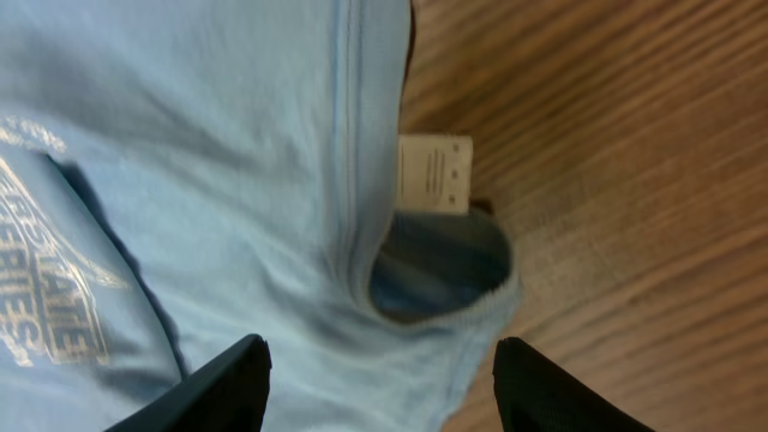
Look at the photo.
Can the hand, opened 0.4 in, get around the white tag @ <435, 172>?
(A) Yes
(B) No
B
